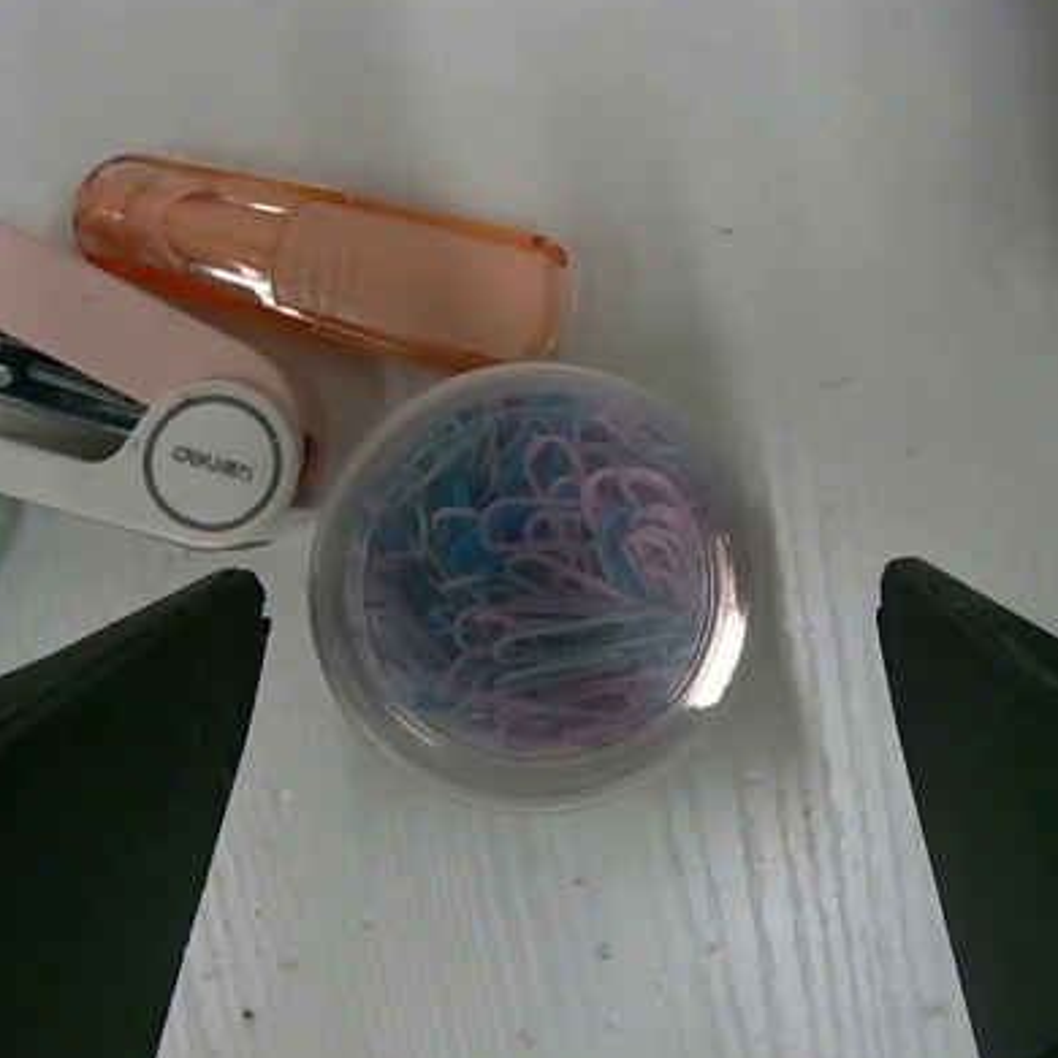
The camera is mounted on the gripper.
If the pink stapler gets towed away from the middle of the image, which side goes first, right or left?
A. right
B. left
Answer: B. left
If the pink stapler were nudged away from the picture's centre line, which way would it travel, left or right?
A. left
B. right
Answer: A. left
